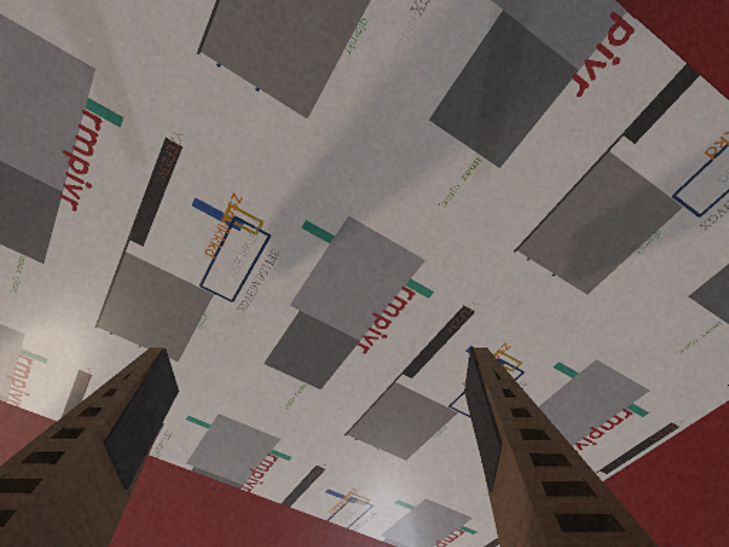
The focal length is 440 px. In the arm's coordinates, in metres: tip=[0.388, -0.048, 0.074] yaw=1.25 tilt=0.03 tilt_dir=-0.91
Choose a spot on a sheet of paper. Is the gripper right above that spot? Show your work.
Sheet of paper: at (363, 235)
Where the gripper would land: (327, 319)
Offset right in the picture ≈ 0.012 m
Offset up in the picture ≈ 0.030 m
Picture right, in the arm's axes = (cos(yaw), sin(yaw)) = (cos(1.25), sin(1.25)) = (0.315, 0.949)
Picture up, in the arm's axes = (-sin(yaw), cos(yaw)) = (-0.949, 0.315)
Move = offset right * picture right + offset up * picture up = 0.012 * (0.315, 0.949) + 0.030 * (-0.949, 0.315) = (-0.025, 0.021) m
New position = tip + move = (0.388, -0.048) + (-0.025, 0.021) = (0.363, -0.027) m
Distance to move = sqrt((-0.025)^2 + 0.021^2) = 0.033 m
Lined up (within 0.02 m)? 0.033 >= 0.02, so no
